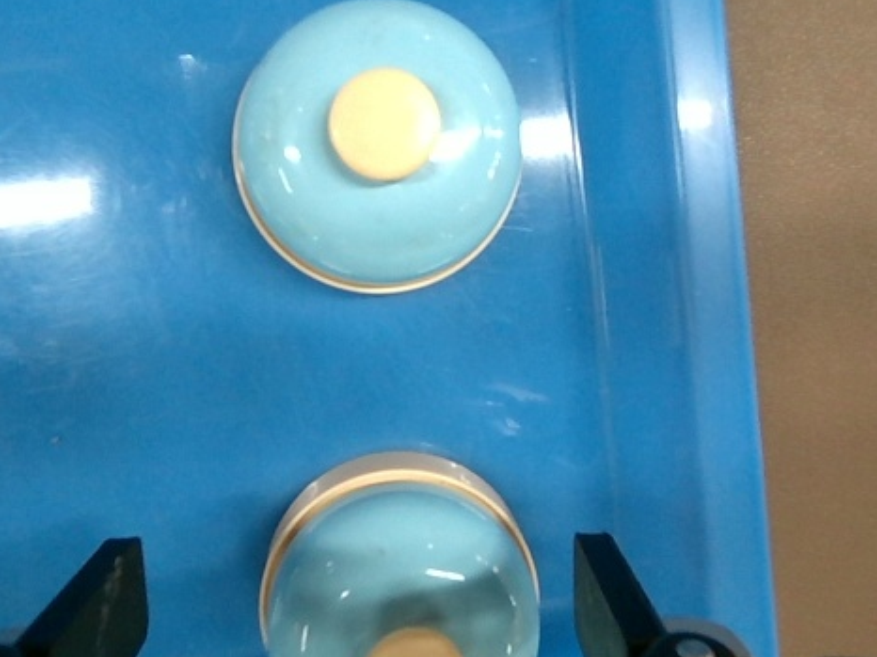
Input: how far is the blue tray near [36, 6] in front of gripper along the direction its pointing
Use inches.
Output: That'd be 0.7 in.
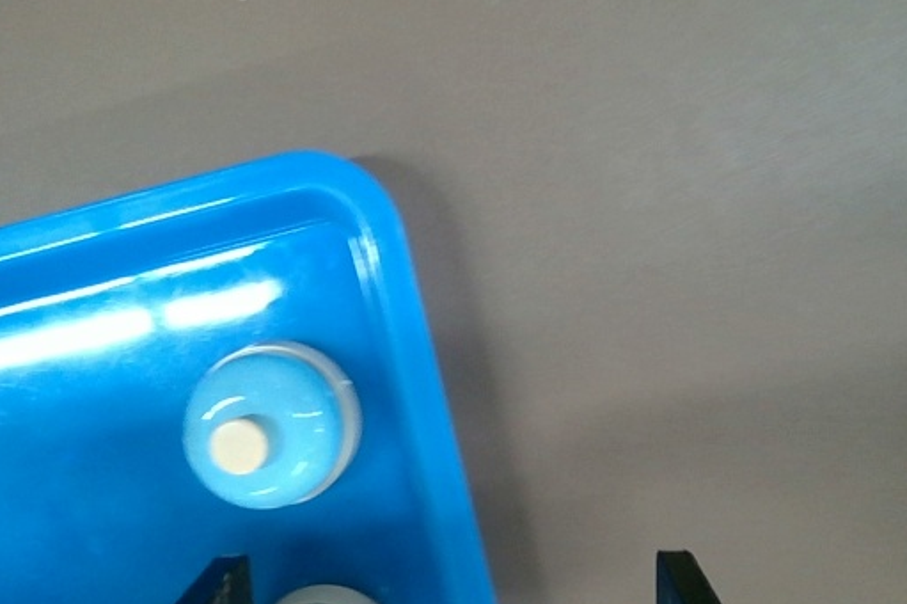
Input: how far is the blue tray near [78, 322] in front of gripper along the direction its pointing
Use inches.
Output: That'd be 4.9 in.
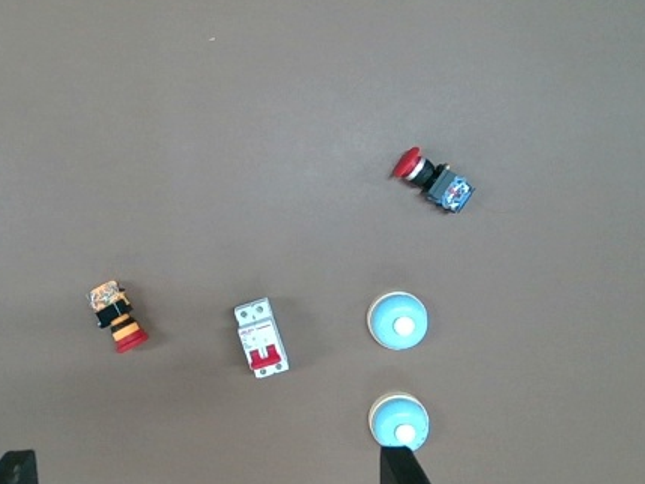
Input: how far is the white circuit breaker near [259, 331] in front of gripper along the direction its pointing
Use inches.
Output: That'd be 16.4 in.
